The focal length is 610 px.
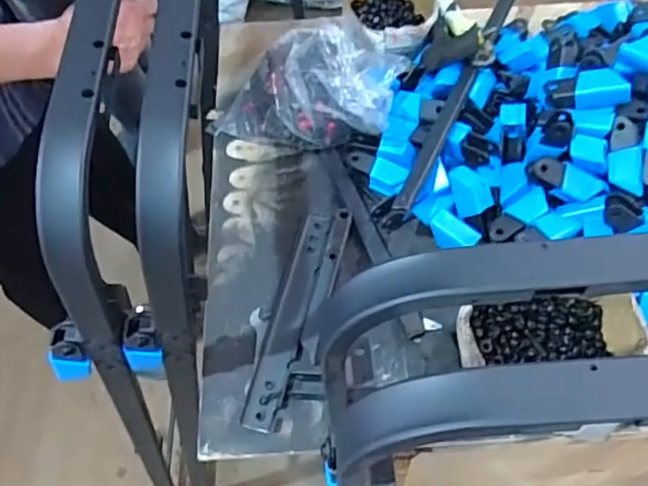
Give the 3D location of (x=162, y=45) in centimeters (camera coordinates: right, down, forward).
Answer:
(-12.0, -14.6, 45.5)

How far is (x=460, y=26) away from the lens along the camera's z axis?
801mm

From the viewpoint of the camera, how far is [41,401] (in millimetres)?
1408

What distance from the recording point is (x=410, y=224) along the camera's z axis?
72.5cm

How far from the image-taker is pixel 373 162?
2.442ft

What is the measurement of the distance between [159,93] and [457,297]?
0.821 ft

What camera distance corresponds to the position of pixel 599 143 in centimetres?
67.2

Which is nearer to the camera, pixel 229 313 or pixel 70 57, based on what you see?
pixel 70 57

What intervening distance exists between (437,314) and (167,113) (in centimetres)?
36.2

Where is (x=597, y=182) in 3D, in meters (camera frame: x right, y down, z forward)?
(0.302, -0.067, 0.675)

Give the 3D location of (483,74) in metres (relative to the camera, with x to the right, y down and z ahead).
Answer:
(0.200, -0.211, 0.772)

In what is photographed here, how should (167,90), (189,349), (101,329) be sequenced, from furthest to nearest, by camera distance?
1. (189,349)
2. (101,329)
3. (167,90)

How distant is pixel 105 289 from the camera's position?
1.567ft

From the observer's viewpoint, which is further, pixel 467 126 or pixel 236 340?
pixel 467 126

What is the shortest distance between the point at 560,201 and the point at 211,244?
0.404 m

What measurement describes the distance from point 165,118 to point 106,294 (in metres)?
0.152

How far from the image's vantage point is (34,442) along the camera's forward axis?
1.374 meters

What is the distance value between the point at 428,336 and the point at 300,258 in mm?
170

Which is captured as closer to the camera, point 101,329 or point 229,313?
point 101,329

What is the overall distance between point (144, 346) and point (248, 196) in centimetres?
27.4

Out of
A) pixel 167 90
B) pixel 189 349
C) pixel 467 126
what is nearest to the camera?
pixel 167 90

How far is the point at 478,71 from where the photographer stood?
2.529ft

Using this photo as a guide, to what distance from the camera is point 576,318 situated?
24.79 inches
